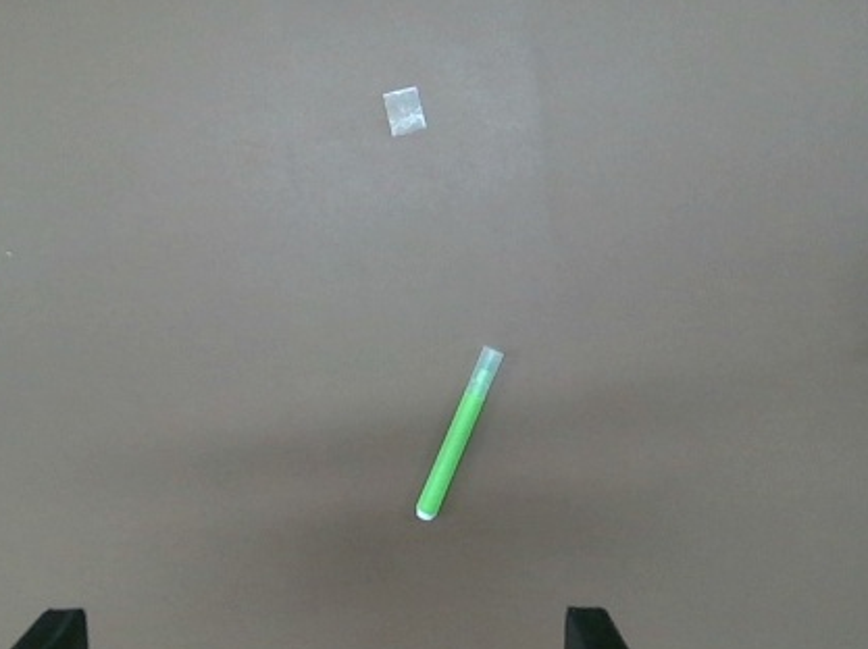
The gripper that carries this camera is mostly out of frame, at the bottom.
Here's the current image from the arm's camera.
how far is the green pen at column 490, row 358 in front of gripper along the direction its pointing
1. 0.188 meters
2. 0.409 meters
2
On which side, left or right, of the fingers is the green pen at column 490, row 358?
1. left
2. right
2
